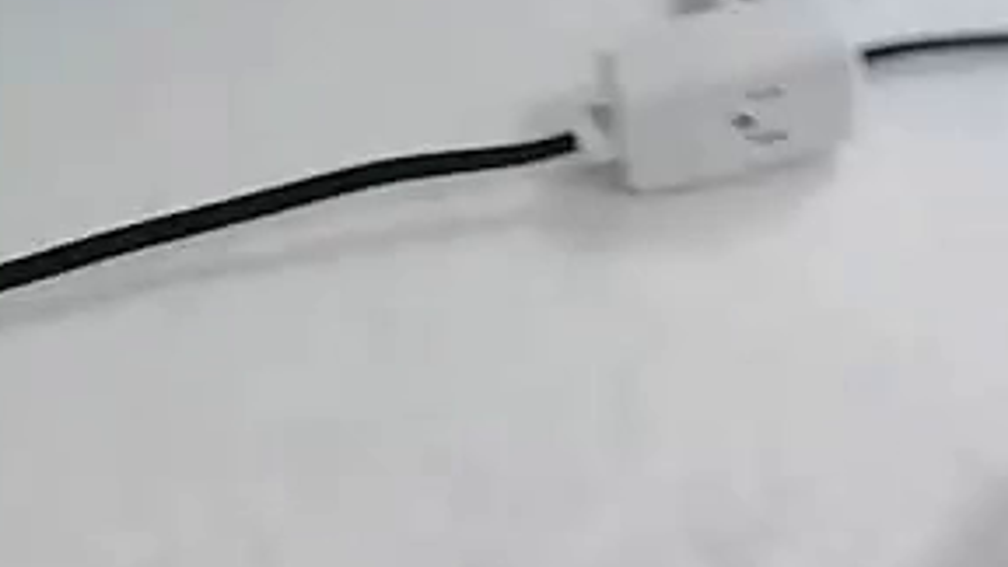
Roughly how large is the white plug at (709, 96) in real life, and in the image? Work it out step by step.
Real size ≈ 4.9 cm
Edges: (600, 122), (855, 62)
Apparent size = √((855 − 600)² + (122 − 62)²) = 262 px
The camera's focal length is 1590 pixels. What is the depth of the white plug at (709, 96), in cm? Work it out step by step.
Depth = focal length × real size ÷ apparent size = 1590 × 4.9 ÷ 262 = 29.7 cm
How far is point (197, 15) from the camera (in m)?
0.30
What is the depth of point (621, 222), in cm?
28.6
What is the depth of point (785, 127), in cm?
29.2
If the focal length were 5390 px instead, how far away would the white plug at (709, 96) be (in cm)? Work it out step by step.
Depth = focal length × real size ÷ apparent size = 5390 × 4.9 ÷ 262 = 100.8 cm
